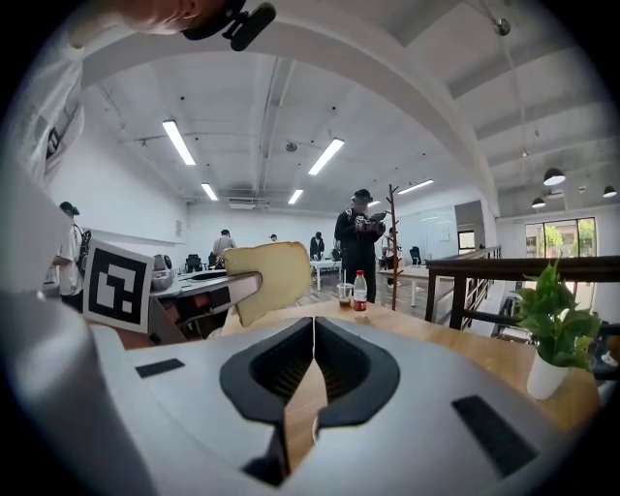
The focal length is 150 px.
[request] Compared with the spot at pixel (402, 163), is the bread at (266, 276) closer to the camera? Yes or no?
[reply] Yes.
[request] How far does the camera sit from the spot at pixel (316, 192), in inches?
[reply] 242
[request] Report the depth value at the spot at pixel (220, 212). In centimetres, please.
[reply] 516
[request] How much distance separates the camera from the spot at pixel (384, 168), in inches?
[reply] 168
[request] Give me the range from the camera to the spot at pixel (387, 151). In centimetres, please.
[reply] 341
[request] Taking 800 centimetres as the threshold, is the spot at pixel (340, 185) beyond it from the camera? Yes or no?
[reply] No.
